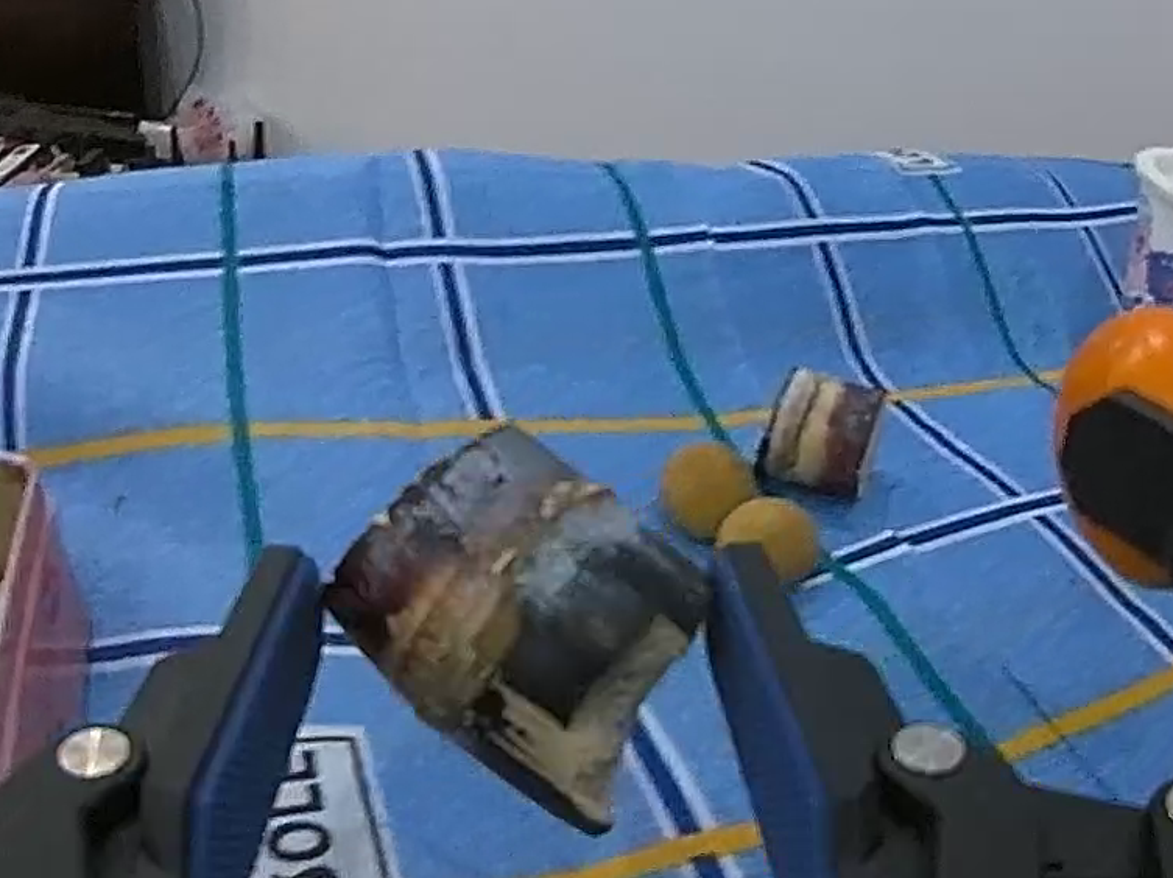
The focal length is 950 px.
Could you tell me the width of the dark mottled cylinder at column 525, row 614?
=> Width-wise, the dark mottled cylinder at column 525, row 614 comes in at 3.7 centimetres.
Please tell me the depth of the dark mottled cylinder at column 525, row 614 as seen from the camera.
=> In camera coordinates, the dark mottled cylinder at column 525, row 614 has a depth of 10.3 centimetres.
